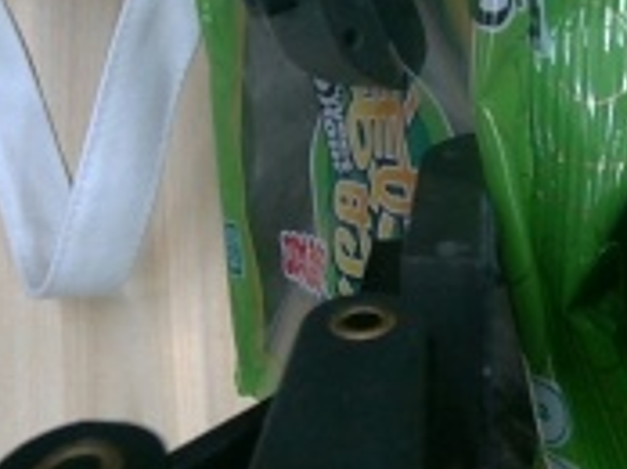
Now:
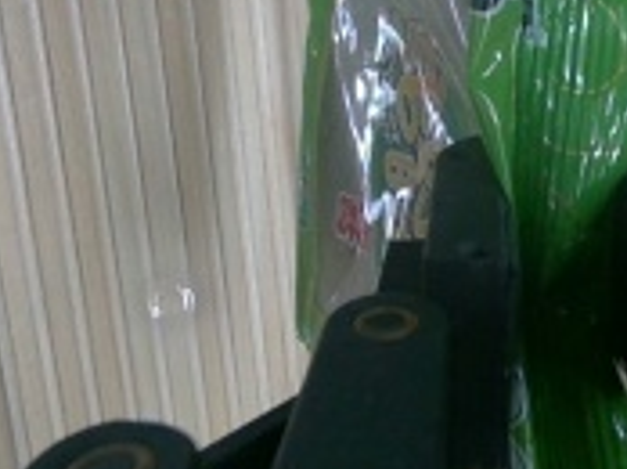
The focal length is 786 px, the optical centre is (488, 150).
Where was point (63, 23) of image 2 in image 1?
hidden
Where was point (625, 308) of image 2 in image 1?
on the gripper
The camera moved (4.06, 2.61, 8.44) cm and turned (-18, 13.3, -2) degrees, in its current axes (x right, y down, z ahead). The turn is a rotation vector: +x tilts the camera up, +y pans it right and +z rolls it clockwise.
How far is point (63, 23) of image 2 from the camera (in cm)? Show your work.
In image 1: hidden, so can't triangulate
Depth ≈ 22.2 cm
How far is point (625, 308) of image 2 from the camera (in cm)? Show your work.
In image 1: it moves with the camera, so can't triangulate
Depth ≈ 8.4 cm
